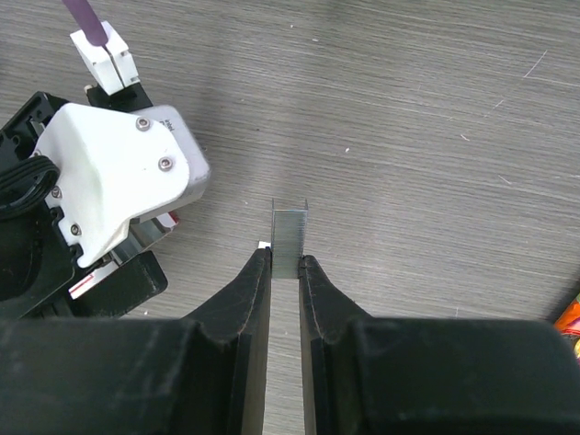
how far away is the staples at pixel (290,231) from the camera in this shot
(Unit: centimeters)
That's 14.3 cm.

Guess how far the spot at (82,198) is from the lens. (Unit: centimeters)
Somewhere near 15.2 cm.

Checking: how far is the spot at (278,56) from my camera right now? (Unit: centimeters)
It's about 28.6 cm away.

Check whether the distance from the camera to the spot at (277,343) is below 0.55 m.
yes

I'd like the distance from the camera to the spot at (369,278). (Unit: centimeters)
Its depth is about 29.4 cm.

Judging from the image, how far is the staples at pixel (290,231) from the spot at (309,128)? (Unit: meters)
They're about 0.165 m apart.

